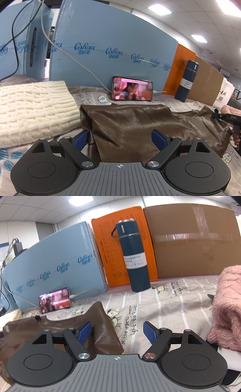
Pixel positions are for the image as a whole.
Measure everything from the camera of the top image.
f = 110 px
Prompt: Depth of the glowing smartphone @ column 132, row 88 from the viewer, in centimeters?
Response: Estimated at 33.7 cm.

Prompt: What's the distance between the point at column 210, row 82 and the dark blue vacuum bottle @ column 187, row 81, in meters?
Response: 0.328 m

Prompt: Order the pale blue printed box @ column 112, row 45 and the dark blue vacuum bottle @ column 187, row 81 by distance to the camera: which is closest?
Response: The pale blue printed box.

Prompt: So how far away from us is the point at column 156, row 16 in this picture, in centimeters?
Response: It's 291.3 cm away.

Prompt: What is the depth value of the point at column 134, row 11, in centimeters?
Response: Around 283.7 cm.

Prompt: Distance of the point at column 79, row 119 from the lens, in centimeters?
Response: The depth is 17.7 cm.

